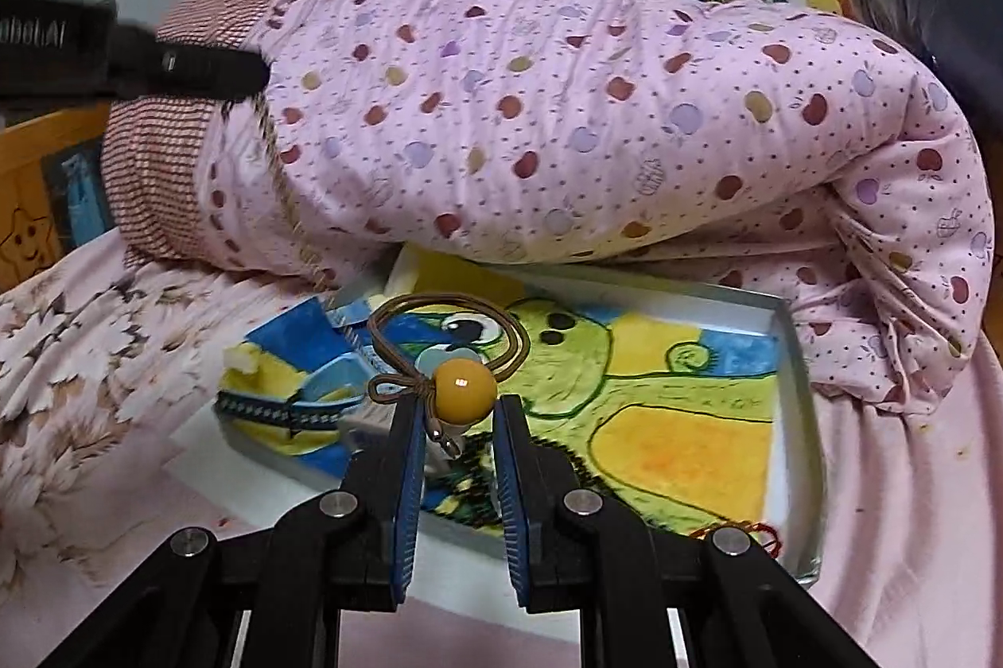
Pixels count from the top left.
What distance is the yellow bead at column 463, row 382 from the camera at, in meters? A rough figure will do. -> 0.12
